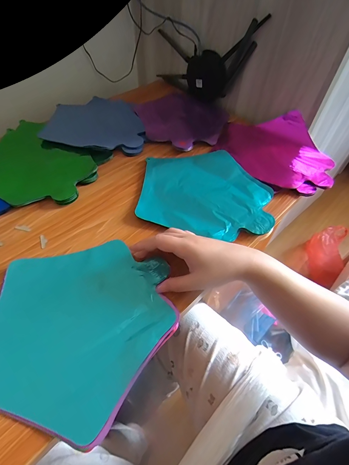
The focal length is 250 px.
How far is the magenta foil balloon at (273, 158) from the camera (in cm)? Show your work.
Opposite edges: (229, 123), (325, 189)
True span ≈ 24.9 cm
Span in the image = √((325 − 229)² + (189 − 123)²) = 116 px
Distance = focal length × true span ÷ span in the image = 250 × 24.9 ÷ 116 = 53.7 cm
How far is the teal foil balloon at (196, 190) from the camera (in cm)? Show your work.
Opposite edges: (141, 187), (274, 219)
True span ≈ 25.3 cm
Span in the image = √((274 − 141)² + (219 − 187)²) = 137 px
Distance = focal length × true span ÷ span in the image = 250 × 25.3 ÷ 137 = 46.2 cm
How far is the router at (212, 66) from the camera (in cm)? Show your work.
Opposite edges: (158, 31), (271, 15)
True span ≈ 29.3 cm
Span in the image = √((271 − 158)² + (31 − 15)²) = 114 px
Distance = focal length × true span ÷ span in the image = 250 × 29.3 ÷ 114 = 64.3 cm
